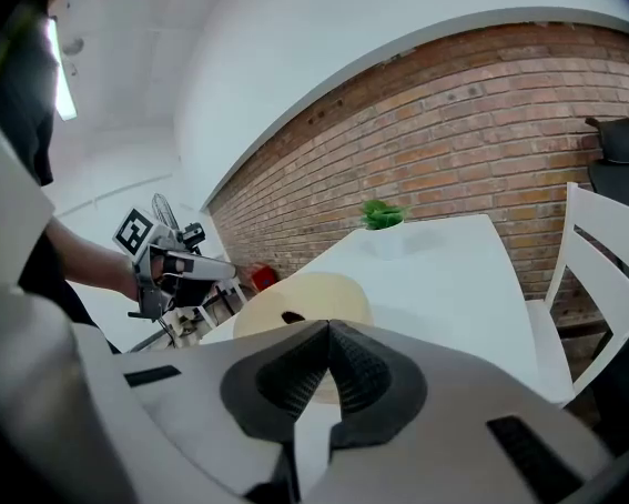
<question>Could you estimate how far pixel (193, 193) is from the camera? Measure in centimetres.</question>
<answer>Roughly 220.7 cm from the viewpoint.</answer>
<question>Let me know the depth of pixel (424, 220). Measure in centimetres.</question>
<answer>I'd say 62.7 cm.</answer>
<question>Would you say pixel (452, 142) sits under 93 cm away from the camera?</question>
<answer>Yes.</answer>
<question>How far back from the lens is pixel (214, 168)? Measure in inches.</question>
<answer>Maybe 55.2 in.</answer>
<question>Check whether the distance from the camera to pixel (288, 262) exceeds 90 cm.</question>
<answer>Yes.</answer>
